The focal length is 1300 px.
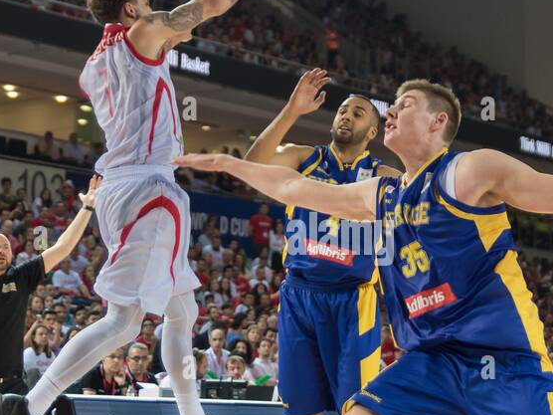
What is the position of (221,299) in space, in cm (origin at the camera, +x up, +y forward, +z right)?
(-141, 2010, -85)

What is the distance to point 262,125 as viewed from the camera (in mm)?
31558

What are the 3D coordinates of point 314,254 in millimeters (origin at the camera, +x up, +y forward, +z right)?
(-263, 7304, 215)

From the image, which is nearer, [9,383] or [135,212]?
[135,212]

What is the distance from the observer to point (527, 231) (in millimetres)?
33651

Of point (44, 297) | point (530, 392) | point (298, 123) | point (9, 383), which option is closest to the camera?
point (530, 392)

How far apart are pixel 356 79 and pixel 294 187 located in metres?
25.8

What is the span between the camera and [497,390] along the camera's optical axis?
4.82 m

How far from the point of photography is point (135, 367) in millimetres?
13786

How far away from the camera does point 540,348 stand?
4944mm

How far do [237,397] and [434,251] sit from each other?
787 cm

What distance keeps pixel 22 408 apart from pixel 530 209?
3.41 meters

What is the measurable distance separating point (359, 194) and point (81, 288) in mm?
14198

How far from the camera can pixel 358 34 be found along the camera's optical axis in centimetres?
3405

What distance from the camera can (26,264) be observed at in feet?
28.7

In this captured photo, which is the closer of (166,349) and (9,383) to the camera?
(166,349)

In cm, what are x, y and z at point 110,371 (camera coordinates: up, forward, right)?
(-162, 1288, -164)

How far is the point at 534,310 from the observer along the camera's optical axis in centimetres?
507

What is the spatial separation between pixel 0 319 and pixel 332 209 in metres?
3.90

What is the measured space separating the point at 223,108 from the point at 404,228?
24.7 meters

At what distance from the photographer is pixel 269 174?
17.4 feet

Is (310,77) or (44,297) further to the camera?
(44,297)

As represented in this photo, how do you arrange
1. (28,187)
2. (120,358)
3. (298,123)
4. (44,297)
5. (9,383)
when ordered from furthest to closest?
(298,123)
(28,187)
(44,297)
(120,358)
(9,383)
